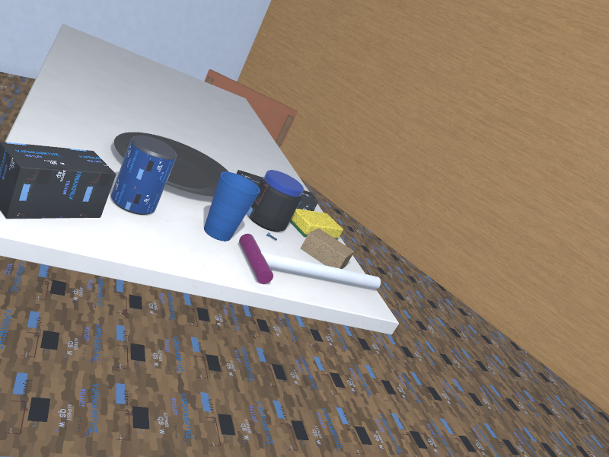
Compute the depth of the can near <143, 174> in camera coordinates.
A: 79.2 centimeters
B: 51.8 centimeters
A

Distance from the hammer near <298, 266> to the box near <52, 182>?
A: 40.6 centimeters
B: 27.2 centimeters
A

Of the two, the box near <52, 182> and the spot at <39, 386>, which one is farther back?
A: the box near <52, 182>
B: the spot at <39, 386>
B

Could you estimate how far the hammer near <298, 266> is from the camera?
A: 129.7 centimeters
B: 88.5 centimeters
B

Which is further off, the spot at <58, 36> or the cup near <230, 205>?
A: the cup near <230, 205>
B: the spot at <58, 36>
B

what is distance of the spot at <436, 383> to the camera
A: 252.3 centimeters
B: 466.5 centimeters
A

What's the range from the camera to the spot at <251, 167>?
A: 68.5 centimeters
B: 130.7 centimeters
B

